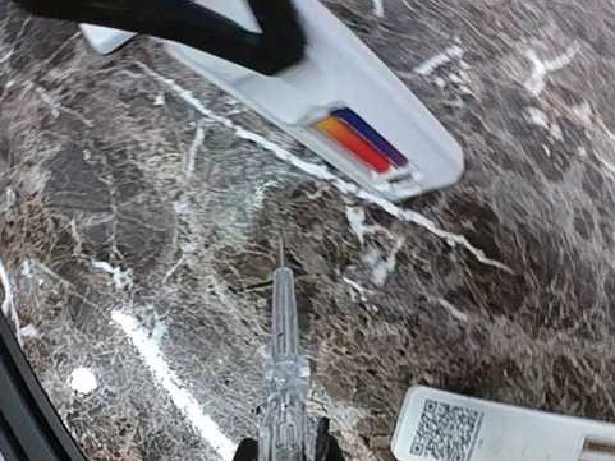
**is the camera less than 7 inches away from the surface at (331, 447)**
Yes

**Which is closer: the surface at (111, 31), the surface at (362, 155)? Tell me briefly.**
The surface at (362, 155), I think.

**Ranking the surface at (483, 162) and the surface at (5, 189) by distance from the camera, which comes out farther? Answer in a sentence.**
It would be the surface at (5, 189).

**What's the depth to the surface at (610, 28)? Tell me briefly.**
About 9.9 inches.

**Report the depth value at the surface at (140, 73). Tell me briefly.**
Approximately 11.0 inches.

**How far is the surface at (610, 28) to the surface at (140, 73)? Tell me briefly.**
Around 13.8 inches, point to point.

